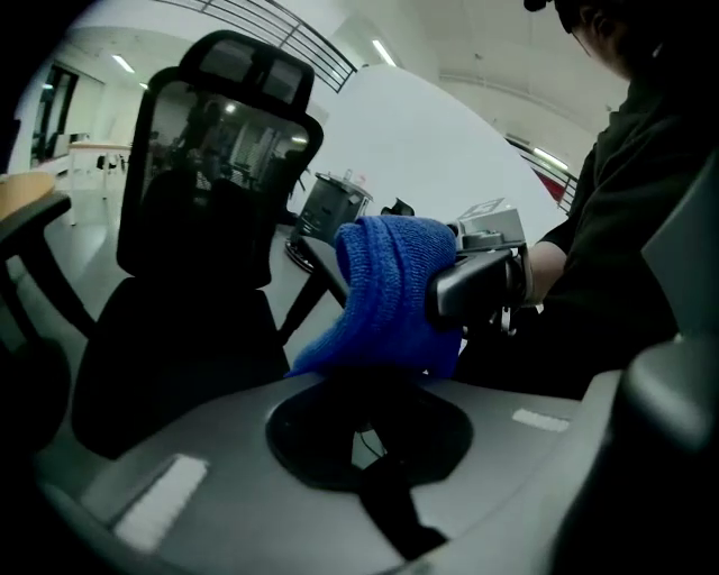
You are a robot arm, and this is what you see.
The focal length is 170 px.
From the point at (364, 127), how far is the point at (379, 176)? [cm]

I get 106 centimeters.

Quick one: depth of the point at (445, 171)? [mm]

Maybe 1613 millimeters.

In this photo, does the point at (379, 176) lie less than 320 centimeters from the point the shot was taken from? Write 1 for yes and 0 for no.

1

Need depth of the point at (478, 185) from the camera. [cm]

The depth is 145 centimeters.

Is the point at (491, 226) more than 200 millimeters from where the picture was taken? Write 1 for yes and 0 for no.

0

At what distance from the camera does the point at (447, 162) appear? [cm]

Its depth is about 158 centimeters.

